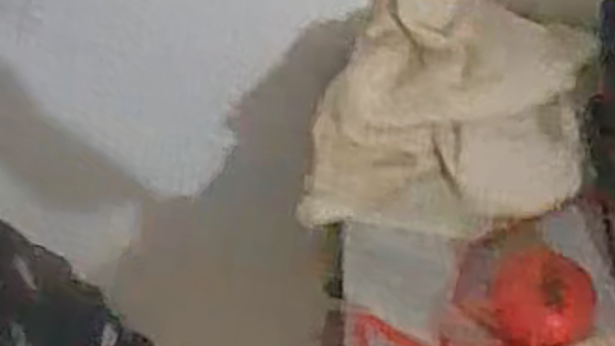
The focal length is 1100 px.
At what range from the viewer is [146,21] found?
1003mm

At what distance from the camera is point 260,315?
1.149 meters

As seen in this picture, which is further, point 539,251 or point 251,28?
point 251,28

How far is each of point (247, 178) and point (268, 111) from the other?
3.35 inches

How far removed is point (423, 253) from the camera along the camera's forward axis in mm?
843

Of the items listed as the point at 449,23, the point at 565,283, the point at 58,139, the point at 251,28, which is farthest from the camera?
the point at 58,139

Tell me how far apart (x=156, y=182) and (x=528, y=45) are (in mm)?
440

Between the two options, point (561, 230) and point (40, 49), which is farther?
point (40, 49)

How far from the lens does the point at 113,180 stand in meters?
1.124

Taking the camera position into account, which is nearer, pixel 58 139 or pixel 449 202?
pixel 449 202

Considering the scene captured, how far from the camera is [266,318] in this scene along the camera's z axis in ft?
3.762

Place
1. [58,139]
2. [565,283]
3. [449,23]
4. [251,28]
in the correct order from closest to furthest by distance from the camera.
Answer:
[565,283], [449,23], [251,28], [58,139]

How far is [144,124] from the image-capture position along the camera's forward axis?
1076 millimetres

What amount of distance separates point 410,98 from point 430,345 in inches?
7.13

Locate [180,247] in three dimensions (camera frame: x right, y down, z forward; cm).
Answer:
(-13.2, 7.7, 114.4)

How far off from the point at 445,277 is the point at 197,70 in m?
0.336

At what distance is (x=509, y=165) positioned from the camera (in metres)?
0.838

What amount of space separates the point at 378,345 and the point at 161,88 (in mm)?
374

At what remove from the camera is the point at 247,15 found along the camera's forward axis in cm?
96.6

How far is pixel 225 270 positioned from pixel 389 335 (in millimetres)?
370

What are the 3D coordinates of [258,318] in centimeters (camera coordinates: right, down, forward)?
(-5.1, 15.1, 114.9)

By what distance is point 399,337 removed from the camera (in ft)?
2.593

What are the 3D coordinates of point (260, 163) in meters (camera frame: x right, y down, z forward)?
(-0.045, -0.009, 1.062)
